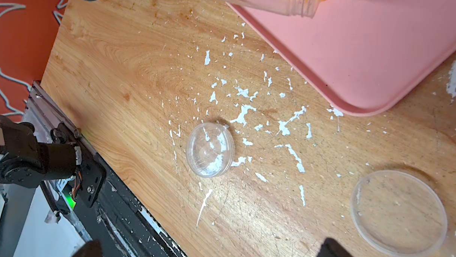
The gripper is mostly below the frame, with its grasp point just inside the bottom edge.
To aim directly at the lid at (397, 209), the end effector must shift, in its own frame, down.
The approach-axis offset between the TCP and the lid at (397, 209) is 9.5 centimetres.
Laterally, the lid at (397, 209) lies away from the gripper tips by 15.8 centimetres to the right.
